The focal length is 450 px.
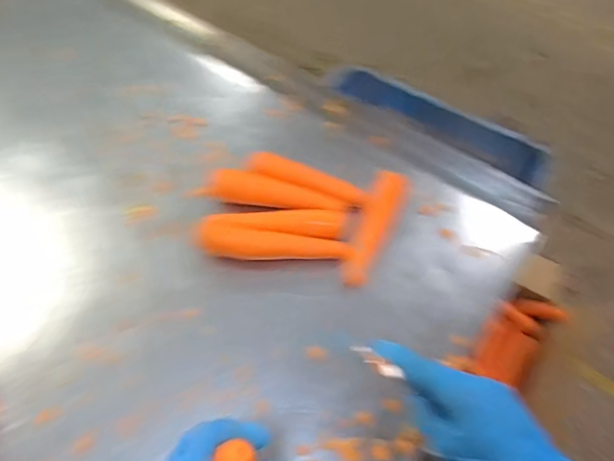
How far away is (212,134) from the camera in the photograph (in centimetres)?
71.0

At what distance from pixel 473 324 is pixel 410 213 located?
0.175 meters

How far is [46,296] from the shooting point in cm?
60.1

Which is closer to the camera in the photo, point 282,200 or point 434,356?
point 434,356

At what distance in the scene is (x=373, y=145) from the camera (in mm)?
728

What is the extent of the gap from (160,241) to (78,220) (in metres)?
0.125

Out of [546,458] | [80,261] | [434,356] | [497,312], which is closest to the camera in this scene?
[546,458]

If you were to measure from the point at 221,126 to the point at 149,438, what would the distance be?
1.477 ft

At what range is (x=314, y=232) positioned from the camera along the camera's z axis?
0.629 metres

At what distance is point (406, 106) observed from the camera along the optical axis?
119.1 centimetres

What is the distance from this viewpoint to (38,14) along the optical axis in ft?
2.877

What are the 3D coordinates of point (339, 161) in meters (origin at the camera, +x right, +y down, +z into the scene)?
(0.048, -0.103, 0.673)

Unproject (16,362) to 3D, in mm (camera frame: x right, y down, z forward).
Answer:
(-351, 159, 547)

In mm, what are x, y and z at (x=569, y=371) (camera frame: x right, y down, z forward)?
(773, 414, 1320)

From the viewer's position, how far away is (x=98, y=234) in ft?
2.113

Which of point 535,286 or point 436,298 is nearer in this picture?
point 436,298

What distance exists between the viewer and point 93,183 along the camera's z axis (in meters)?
0.680

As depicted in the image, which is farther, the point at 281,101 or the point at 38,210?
the point at 281,101

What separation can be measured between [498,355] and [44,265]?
47.89 inches

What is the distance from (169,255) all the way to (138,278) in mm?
50

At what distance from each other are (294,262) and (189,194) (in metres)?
0.192

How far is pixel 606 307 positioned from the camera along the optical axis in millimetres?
1386

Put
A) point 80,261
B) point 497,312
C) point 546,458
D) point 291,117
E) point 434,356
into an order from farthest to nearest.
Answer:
1. point 497,312
2. point 291,117
3. point 80,261
4. point 434,356
5. point 546,458
